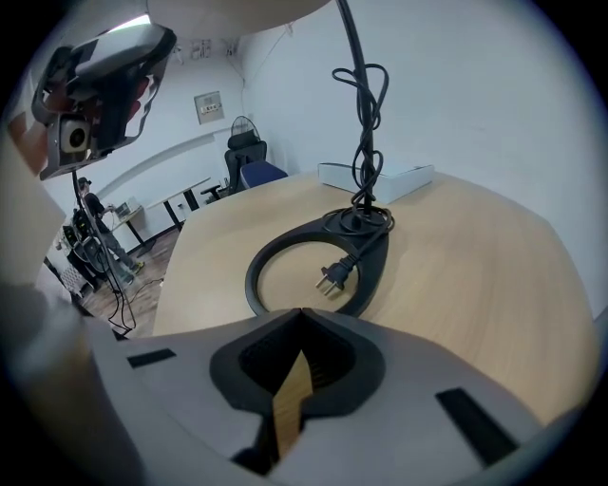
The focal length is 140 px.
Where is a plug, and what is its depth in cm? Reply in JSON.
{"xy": [338, 272], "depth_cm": 13.8}
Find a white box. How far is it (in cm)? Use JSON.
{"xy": [397, 179], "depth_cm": 24.5}
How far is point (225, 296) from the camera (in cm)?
15.4
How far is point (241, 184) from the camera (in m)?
1.248
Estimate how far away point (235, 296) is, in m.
0.153
